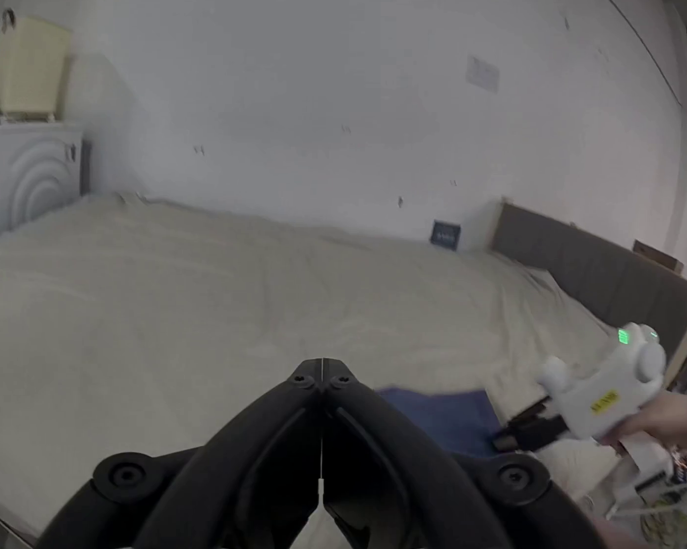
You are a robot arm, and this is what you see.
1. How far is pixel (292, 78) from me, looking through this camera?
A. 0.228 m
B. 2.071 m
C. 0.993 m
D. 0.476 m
C. 0.993 m
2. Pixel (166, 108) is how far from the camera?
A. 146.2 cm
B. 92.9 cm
B. 92.9 cm
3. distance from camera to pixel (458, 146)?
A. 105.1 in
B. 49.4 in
B. 49.4 in
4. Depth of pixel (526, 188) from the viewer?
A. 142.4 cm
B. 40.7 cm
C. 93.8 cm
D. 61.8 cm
A. 142.4 cm
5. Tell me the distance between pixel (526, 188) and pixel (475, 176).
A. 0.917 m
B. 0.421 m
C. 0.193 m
B. 0.421 m
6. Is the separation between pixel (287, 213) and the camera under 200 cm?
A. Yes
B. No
A. Yes
